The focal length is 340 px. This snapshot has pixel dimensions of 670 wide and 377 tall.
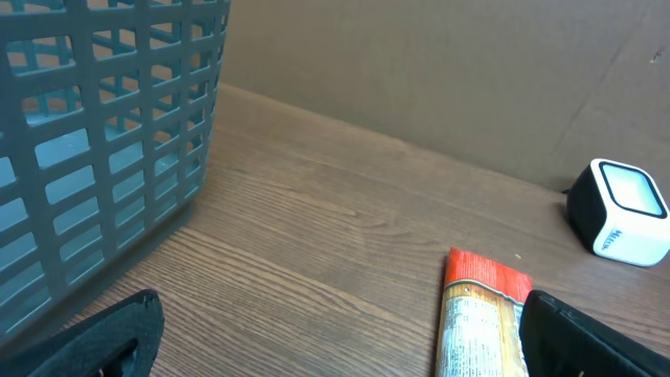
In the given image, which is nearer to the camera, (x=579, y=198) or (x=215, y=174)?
(x=215, y=174)

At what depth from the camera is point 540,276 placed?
38.3cm

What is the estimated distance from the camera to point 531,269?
39.0 centimetres

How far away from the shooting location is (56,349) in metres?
0.065

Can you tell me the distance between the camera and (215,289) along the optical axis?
28.4 cm

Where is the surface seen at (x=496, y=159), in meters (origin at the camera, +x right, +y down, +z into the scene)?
(0.282, -0.052, 0.594)

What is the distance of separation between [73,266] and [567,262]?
19.52 inches

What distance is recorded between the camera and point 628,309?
0.368 meters

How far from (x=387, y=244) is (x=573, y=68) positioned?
1.294 feet

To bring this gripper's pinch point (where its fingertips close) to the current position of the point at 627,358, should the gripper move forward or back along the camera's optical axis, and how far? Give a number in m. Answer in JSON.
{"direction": "back", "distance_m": 0.035}

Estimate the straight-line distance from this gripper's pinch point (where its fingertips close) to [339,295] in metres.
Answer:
0.219

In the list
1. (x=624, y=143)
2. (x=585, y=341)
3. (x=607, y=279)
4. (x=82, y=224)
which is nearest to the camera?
(x=585, y=341)

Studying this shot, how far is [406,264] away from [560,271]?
0.643ft

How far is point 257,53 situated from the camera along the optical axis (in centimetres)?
65.6

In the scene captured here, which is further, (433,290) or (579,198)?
(579,198)

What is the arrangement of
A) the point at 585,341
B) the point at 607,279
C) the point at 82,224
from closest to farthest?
the point at 585,341 < the point at 82,224 < the point at 607,279

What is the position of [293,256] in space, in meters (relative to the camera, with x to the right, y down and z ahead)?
(-0.041, 0.065, 0.334)

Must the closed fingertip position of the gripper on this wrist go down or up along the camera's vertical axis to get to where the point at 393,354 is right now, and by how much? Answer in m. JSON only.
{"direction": "down", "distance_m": 0.097}

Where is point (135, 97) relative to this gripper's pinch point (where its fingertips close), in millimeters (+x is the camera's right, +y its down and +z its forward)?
(-114, -86, 99)

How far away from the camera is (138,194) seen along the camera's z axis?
0.231 metres

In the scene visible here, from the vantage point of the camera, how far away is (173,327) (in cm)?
25.0

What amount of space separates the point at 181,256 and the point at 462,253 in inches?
10.54

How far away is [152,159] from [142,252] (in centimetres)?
10.4

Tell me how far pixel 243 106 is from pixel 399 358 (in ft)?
1.601

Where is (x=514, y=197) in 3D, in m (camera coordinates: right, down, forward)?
(0.278, 0.012, 0.527)

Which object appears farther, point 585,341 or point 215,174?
point 215,174

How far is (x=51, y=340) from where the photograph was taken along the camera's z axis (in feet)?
0.221
